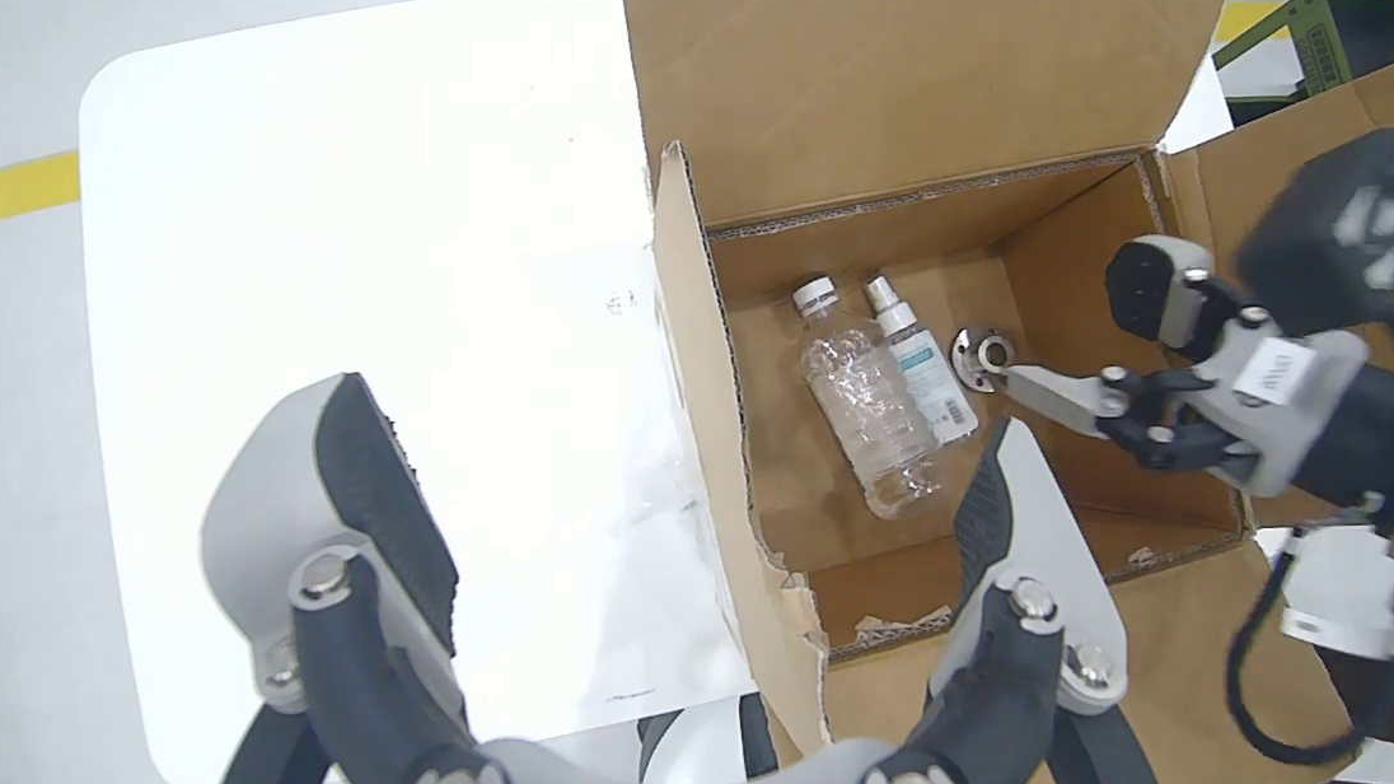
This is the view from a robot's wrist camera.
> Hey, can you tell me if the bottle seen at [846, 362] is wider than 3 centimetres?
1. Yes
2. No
1
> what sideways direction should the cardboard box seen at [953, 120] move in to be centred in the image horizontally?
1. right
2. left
2
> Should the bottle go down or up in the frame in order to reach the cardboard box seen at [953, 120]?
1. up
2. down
1
